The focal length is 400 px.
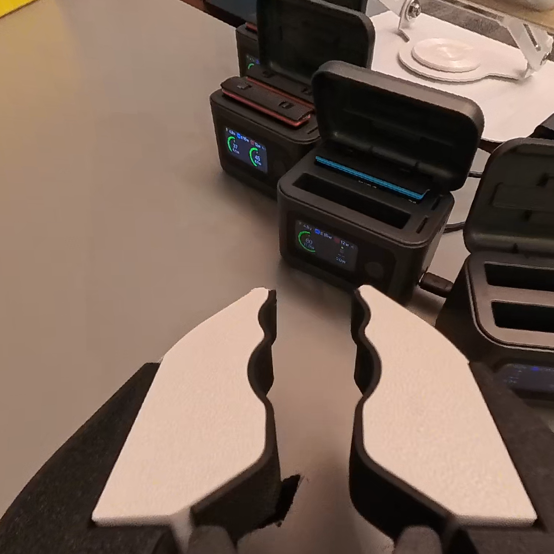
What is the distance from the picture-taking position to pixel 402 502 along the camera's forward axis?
0.061 metres

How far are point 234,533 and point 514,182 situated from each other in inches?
5.95

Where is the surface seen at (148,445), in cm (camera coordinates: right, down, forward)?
(-2.3, 3.1, 7.4)

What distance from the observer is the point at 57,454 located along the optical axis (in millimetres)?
73

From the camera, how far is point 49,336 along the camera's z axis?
0.202 m

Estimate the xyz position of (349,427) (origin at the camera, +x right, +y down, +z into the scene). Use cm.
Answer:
(3.2, 6.5, 16.3)

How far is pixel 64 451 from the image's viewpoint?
0.243 ft

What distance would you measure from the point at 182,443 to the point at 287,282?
0.149 meters

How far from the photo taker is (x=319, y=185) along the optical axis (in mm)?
198

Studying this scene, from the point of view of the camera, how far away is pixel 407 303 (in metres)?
0.197

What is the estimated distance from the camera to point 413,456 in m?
0.067

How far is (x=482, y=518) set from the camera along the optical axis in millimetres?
56

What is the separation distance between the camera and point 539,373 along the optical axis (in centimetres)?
14.0

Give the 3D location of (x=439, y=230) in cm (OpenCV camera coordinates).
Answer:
(7.2, -1.9, 17.3)
